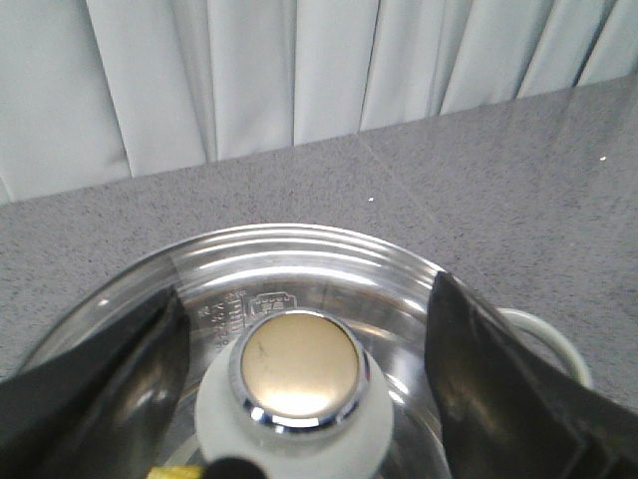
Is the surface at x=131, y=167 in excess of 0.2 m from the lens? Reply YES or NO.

YES

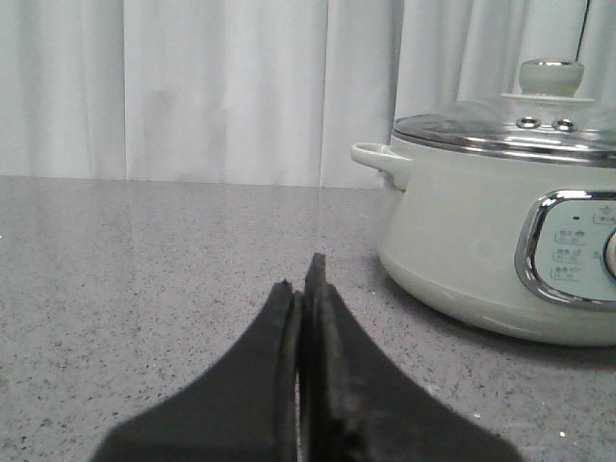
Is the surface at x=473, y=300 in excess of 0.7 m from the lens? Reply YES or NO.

NO

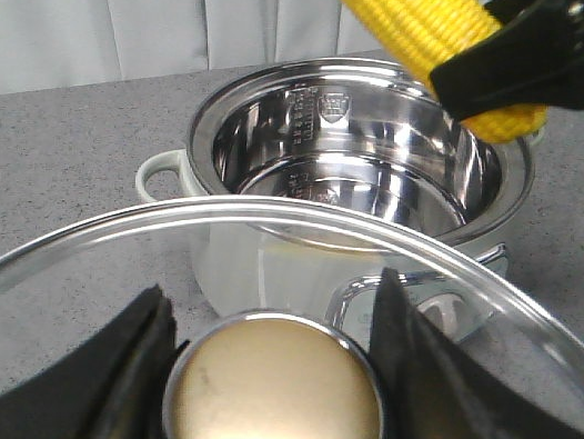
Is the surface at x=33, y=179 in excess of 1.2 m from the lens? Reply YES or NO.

NO

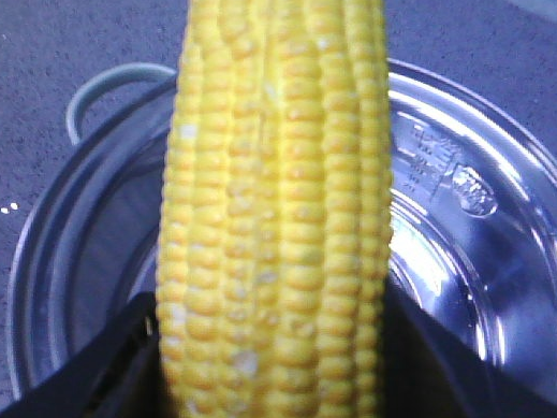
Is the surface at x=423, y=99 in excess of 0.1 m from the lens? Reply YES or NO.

YES

